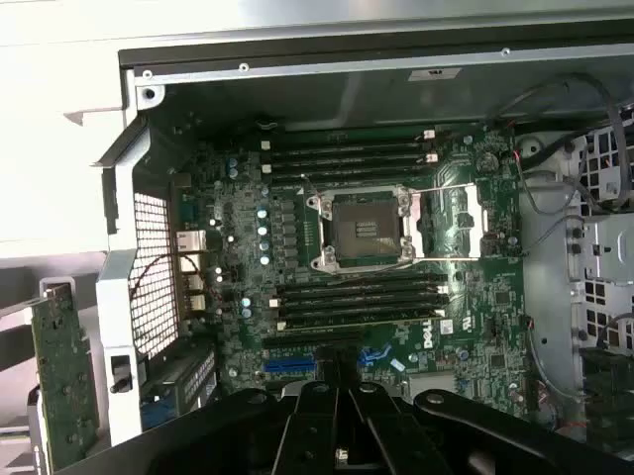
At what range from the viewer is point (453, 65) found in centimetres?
20.7

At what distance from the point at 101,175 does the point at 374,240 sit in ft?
0.731

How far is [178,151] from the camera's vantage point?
0.893 ft

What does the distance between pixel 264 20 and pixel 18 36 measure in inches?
8.53

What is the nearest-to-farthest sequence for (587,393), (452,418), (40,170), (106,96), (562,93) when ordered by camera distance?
(452,418), (106,96), (562,93), (587,393), (40,170)

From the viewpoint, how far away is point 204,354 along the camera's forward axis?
31.3 cm

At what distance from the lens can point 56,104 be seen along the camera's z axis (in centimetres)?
20.2

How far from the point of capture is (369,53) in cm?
20.3

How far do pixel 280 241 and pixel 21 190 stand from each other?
25.4 centimetres

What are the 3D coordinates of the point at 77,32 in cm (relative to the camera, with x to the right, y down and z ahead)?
(-12.7, -11.2, 20.5)

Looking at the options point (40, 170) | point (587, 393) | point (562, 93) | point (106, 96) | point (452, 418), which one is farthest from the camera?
point (40, 170)

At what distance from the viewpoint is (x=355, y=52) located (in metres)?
0.203

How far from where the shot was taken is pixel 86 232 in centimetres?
36.8

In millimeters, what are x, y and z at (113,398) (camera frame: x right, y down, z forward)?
(-106, 82, 202)

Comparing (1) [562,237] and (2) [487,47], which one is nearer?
(2) [487,47]

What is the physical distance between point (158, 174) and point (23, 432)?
0.889 ft

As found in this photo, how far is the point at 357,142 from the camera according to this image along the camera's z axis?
1.151 feet

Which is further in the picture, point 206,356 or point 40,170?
point 40,170

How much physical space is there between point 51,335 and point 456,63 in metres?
0.339

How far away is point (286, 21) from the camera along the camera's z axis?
361 millimetres

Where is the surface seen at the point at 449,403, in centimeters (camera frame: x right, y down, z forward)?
(3.6, 4.3, 10.3)

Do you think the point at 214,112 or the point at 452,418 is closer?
the point at 452,418

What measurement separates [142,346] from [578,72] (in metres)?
0.335
